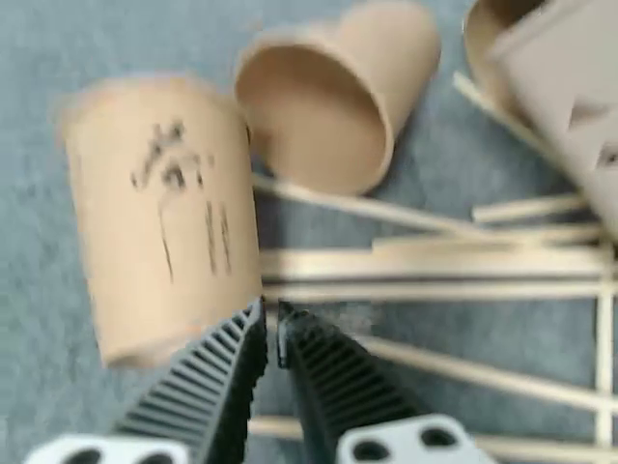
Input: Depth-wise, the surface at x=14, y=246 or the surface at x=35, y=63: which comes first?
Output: The surface at x=14, y=246.
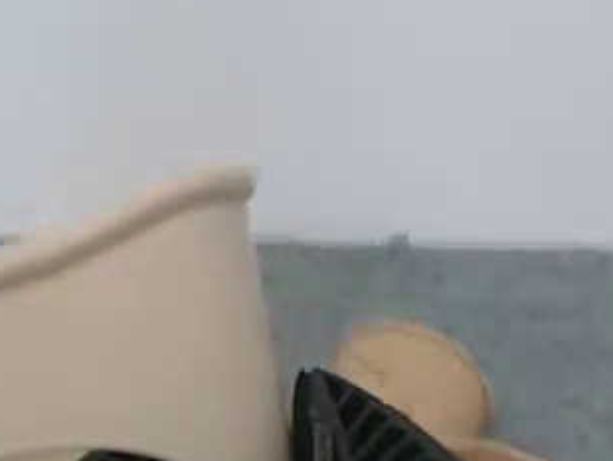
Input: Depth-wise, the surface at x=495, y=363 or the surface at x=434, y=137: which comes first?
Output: The surface at x=495, y=363.
